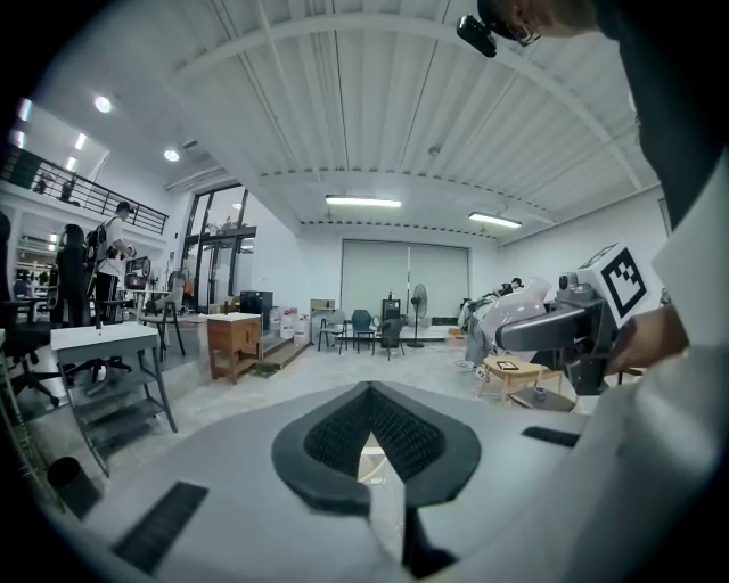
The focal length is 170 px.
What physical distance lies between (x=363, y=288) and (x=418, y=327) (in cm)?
166.4

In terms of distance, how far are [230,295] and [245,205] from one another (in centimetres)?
283.0

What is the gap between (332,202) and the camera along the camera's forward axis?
2.470 m

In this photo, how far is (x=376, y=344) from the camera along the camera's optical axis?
12.555ft

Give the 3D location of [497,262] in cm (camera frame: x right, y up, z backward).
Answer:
(374.8, 86.1, -417.2)

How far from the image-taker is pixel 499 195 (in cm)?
223.4

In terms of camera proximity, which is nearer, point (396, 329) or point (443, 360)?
point (443, 360)

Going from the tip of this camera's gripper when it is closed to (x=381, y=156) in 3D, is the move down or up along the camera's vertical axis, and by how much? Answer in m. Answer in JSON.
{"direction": "up", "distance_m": 1.817}

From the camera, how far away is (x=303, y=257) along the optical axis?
4.053 meters

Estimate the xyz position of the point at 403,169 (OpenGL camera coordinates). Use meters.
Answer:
(0.537, 1.750, -2.095)

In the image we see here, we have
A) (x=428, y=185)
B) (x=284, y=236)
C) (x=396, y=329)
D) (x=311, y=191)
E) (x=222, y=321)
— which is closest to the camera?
(x=222, y=321)

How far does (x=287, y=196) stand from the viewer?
2776 mm

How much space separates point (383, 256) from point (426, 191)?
2.066m

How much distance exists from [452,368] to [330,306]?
9.335 ft

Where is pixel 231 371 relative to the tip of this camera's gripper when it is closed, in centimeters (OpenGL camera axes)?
(-150.9, -83.7, -142.7)

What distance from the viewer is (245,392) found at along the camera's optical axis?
4.709 ft

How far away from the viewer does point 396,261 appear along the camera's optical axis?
14.026 ft

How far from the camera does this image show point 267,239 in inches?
157.97

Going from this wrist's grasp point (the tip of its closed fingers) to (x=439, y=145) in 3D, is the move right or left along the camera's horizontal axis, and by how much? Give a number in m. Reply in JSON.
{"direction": "right", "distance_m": 0.859}

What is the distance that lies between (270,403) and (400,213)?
3.809 m

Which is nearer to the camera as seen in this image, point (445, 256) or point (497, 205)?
point (497, 205)

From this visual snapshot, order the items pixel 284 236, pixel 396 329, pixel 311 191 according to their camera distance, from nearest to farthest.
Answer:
1. pixel 311 191
2. pixel 396 329
3. pixel 284 236

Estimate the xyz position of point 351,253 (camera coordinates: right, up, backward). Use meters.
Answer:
(-0.363, 0.989, -4.248)

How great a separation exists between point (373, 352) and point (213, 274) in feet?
17.109

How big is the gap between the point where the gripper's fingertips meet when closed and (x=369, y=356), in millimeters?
3074

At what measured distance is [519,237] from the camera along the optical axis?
3.270 m

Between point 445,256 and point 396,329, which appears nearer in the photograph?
point 396,329
